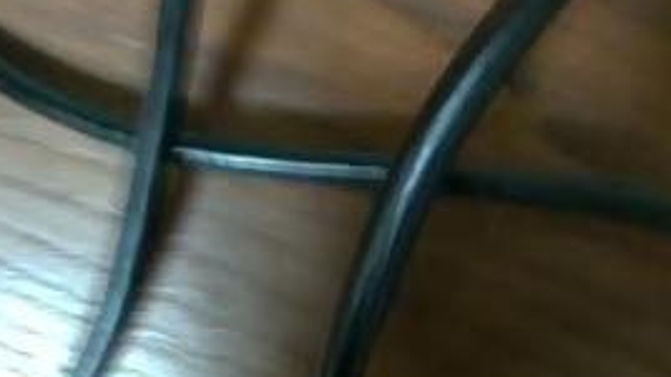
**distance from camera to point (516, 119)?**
111mm

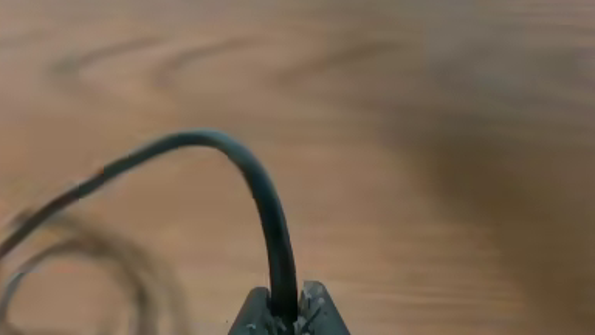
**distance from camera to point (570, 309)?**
351mm

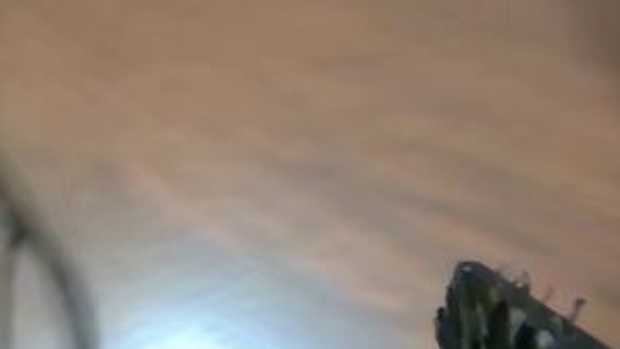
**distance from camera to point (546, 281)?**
289mm

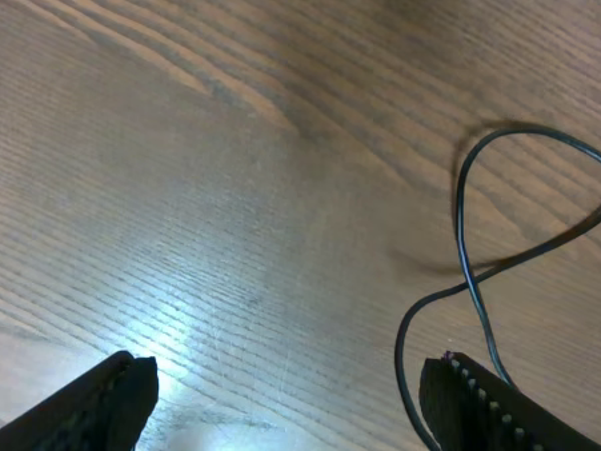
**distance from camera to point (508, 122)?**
282mm

